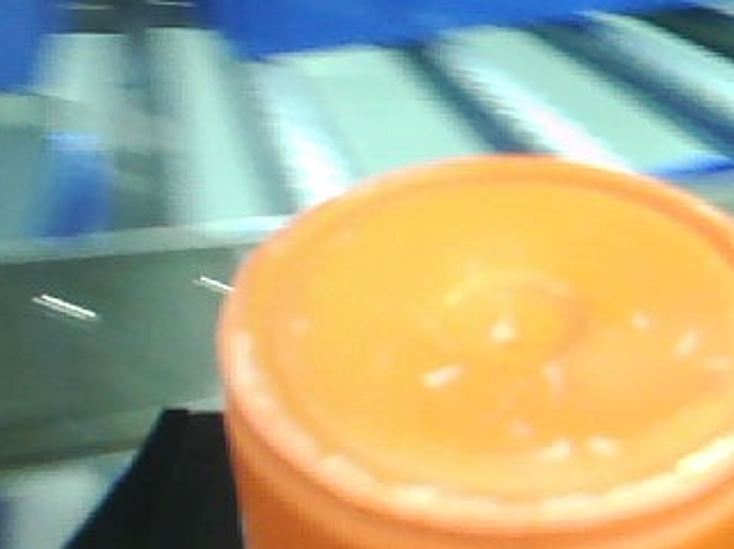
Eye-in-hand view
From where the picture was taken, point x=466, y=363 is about 0.085 meters away.
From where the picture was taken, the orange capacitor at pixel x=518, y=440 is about 0.078 meters away.
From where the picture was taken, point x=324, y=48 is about 0.839 meters away.
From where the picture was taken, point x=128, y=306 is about 0.464 meters away.
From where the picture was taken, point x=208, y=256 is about 0.462 meters away.
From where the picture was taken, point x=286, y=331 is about 0.088 meters away.
